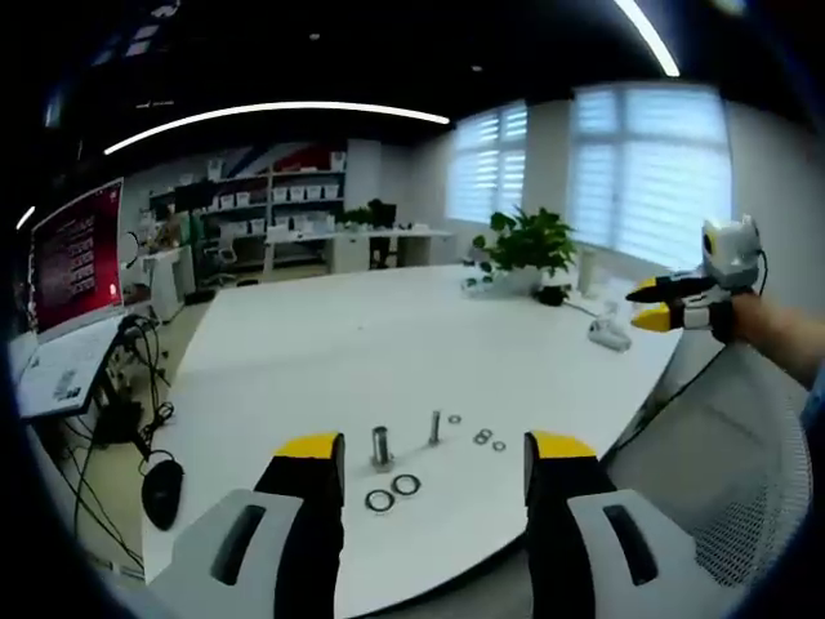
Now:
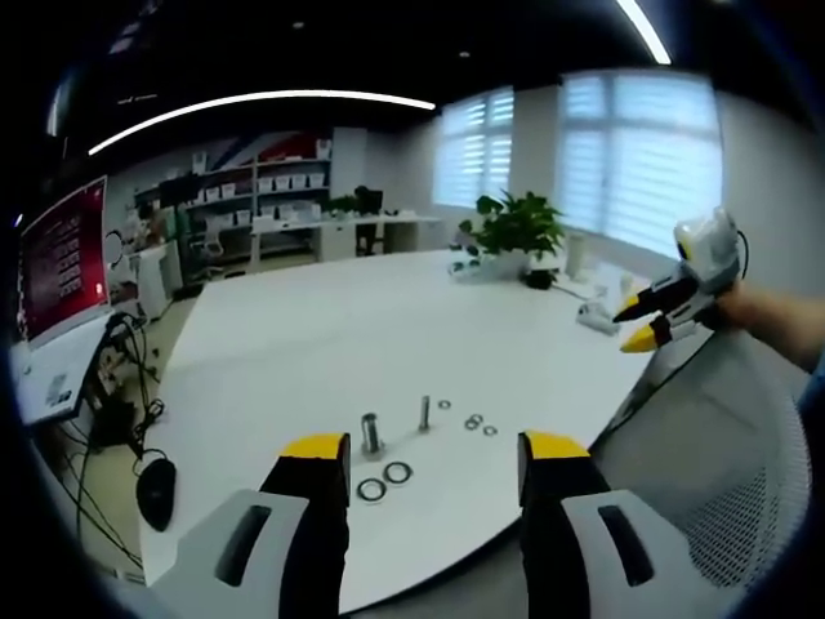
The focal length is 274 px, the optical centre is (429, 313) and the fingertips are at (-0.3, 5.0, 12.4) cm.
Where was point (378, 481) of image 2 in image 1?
[386, 492]
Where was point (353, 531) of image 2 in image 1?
[355, 536]
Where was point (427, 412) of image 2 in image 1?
[437, 426]
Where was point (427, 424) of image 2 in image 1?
[437, 438]
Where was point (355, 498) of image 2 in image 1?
[362, 508]
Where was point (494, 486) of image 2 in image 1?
[501, 500]
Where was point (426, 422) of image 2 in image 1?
[435, 436]
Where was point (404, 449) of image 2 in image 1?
[413, 462]
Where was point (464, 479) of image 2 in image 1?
[472, 492]
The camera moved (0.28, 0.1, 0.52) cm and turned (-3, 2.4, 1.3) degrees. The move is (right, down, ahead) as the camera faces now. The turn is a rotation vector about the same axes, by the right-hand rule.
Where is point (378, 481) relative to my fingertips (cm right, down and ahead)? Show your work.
Same point in image 1: (386, 492)
Lens distortion: too large to triangulate
Depth ~ 27.9 cm
Right of the camera ~ -6.0 cm
Down from the camera ~ 20.0 cm
From the fingertips = (right, down, depth) - fingertips = (-6.0, 20.0, 27.9) - (-0.3, 5.0, 12.4) = (-5.7, 15.0, 15.5) cm
Between the fingers? no
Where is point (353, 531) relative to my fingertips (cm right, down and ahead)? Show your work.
Same point in image 1: (355, 536)
Lens distortion: too large to triangulate
Depth ~ 21.2 cm
Right of the camera ~ -8.0 cm
Down from the camera ~ 23.0 cm
From the fingertips = (right, down, depth) - fingertips = (-8.0, 23.0, 21.2) - (-0.3, 5.0, 12.4) = (-7.7, 18.0, 8.8) cm
Between the fingers? no
